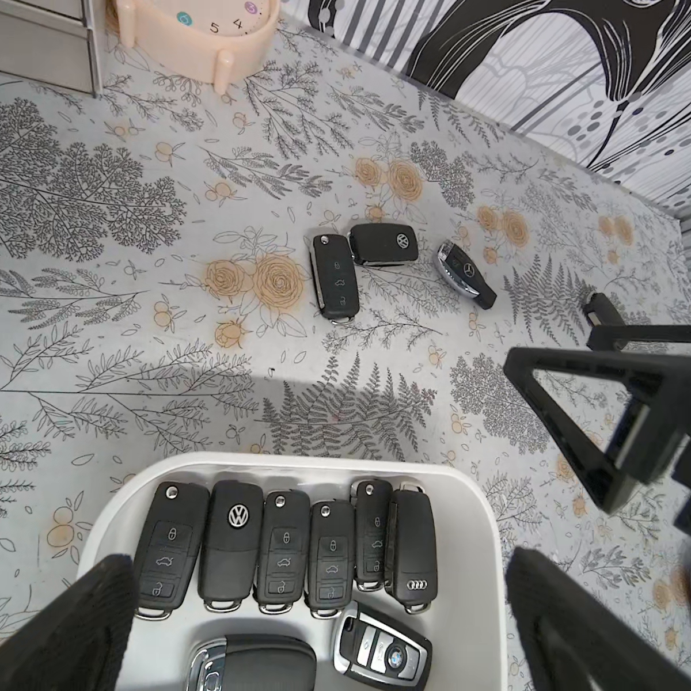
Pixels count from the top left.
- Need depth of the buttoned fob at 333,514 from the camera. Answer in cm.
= 26.7
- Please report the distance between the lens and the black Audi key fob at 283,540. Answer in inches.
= 9.9
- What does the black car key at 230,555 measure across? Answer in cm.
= 3.3
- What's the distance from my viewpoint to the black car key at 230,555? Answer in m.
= 0.236
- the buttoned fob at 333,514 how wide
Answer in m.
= 0.030
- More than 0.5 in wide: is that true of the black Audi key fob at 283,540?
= yes
